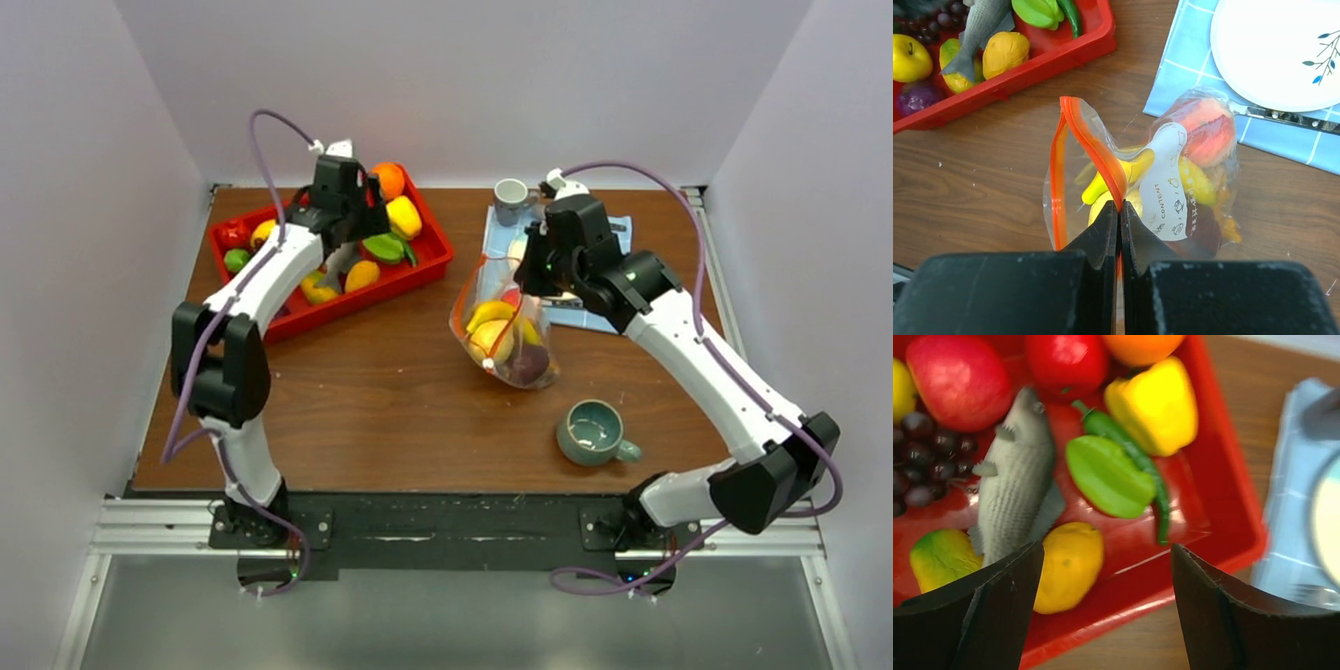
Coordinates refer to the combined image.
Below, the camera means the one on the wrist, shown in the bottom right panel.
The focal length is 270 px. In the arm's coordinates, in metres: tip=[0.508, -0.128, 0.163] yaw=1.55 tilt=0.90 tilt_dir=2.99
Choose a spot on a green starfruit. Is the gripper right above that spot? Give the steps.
Green starfruit: at (1106, 475)
Going straight down, the gripper lands at: (1091, 536)
Gap right in the image ≈ 0.013 m
Gap up in the image ≈ 0.055 m
Image right, in the arm's axes = (cos(yaw), sin(yaw)) = (cos(1.55), sin(1.55)) = (0.021, 1.000)
Image up, in the arm's axes = (-sin(yaw), cos(yaw)) = (-1.000, 0.021)
Move = gap right * image right + gap up * image up = 0.013 * (0.021, 1.000) + 0.055 * (-1.000, 0.021) = (-0.055, 0.014) m
Goal = tip + move = (0.508, -0.128) + (-0.055, 0.014) = (0.453, -0.114) m
Length of the move = sqrt((-0.055)^2 + 0.014^2) = 0.057 m
Lined up (within 0.02 m)? 0.057 >= 0.02, so no
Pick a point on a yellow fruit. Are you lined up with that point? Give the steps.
Yellow fruit: at (1068, 562)
Going straight down, the gripper lands at: (1091, 536)
Gap right in the image ≈ -0.020 m
Gap up in the image ≈ -0.020 m
Image right, in the arm's axes = (cos(yaw), sin(yaw)) = (cos(1.55), sin(1.55)) = (0.021, 1.000)
Image up, in the arm's axes = (-sin(yaw), cos(yaw)) = (-1.000, 0.021)
Move = gap right * image right + gap up * image up = -0.020 * (0.021, 1.000) + (-0.020) * (-1.000, 0.021) = (0.020, -0.020) m
Goal = tip + move = (0.508, -0.128) + (0.020, -0.020) = (0.528, -0.148) m
Length of the move = sqrt(0.020^2 + (-0.020)^2) = 0.028 m
Lined up (within 0.02 m)? 0.028 >= 0.02, so no
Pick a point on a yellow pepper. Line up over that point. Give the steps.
Yellow pepper: at (1156, 405)
Going straight down, the gripper lands at: (1091, 536)
Gap right in the image ≈ 0.056 m
Gap up in the image ≈ 0.118 m
Image right, in the arm's axes = (cos(yaw), sin(yaw)) = (cos(1.55), sin(1.55)) = (0.021, 1.000)
Image up, in the arm's axes = (-sin(yaw), cos(yaw)) = (-1.000, 0.021)
Move = gap right * image right + gap up * image up = 0.056 * (0.021, 1.000) + 0.118 * (-1.000, 0.021) = (-0.117, 0.058) m
Goal = tip + move = (0.508, -0.128) + (-0.117, 0.058) = (0.391, -0.070) m
Length of the move = sqrt((-0.117)^2 + 0.058^2) = 0.131 m
Lined up before the move (within 0.02 m)? 0.131 >= 0.02, so no
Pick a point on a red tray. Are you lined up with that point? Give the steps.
Red tray: at (1123, 604)
Going straight down, the gripper lands at: (1091, 536)
Gap right in the image ≈ 0.027 m
Gap up in the image ≈ -0.056 m
Image right, in the arm's axes = (cos(yaw), sin(yaw)) = (cos(1.55), sin(1.55)) = (0.021, 1.000)
Image up, in the arm's axes = (-sin(yaw), cos(yaw)) = (-1.000, 0.021)
Move = gap right * image right + gap up * image up = 0.027 * (0.021, 1.000) + (-0.056) * (-1.000, 0.021) = (0.057, 0.026) m
Goal = tip + move = (0.508, -0.128) + (0.057, 0.026) = (0.565, -0.102) m
Length of the move = sqrt(0.057^2 + 0.026^2) = 0.063 m
Lined up (within 0.02 m)? 0.063 >= 0.02, so no
